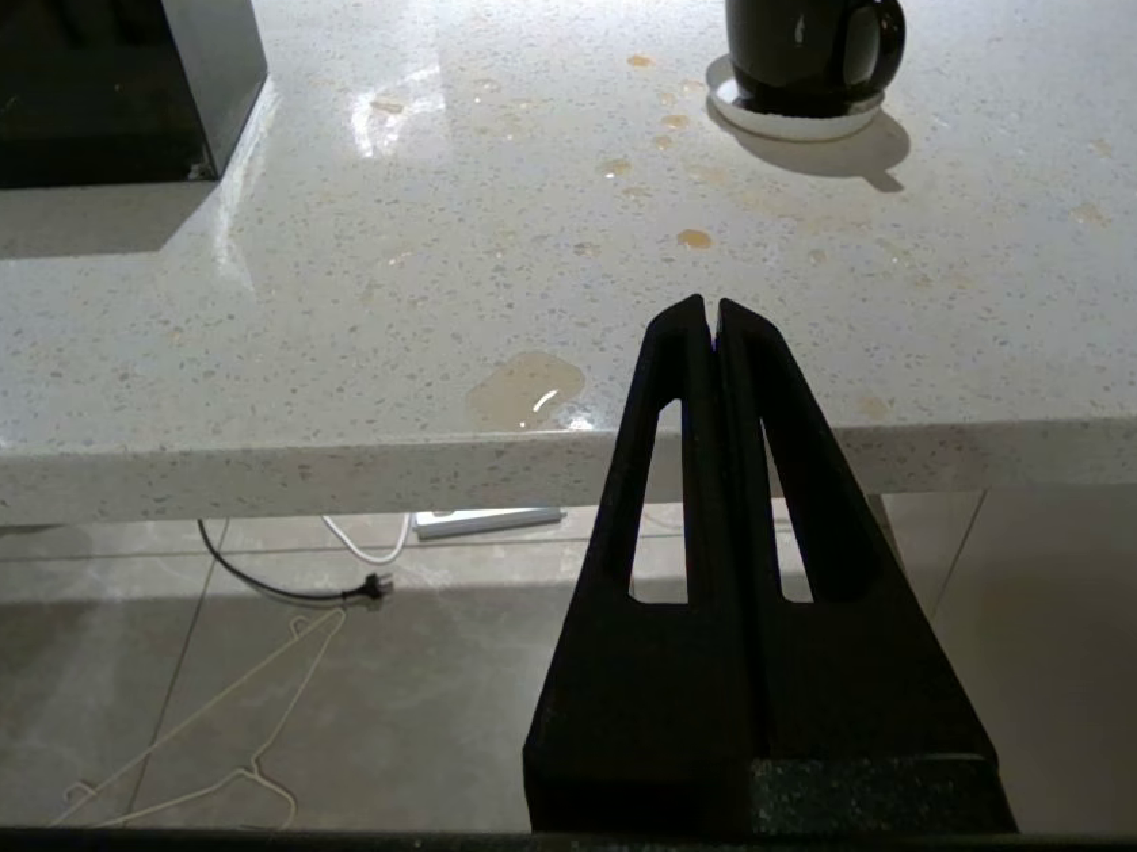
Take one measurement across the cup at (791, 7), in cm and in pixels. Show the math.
Physical size ≈ 8.9 cm
Edges: (727, 4), (901, 13)
Size in the image = √((901 − 727)² + (13 − 4)²) = 174 px
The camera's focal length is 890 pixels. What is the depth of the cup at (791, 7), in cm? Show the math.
Distance = focal length × physical size / size in the image = 890 × 8.9 / 174 = 45.5 cm
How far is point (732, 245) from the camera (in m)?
0.406
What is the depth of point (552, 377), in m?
0.339
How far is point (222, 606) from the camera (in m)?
1.238
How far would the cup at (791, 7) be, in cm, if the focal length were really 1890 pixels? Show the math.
Distance = focal length × physical size / size in the image = 1890 × 8.9 / 174 = 96.7 cm
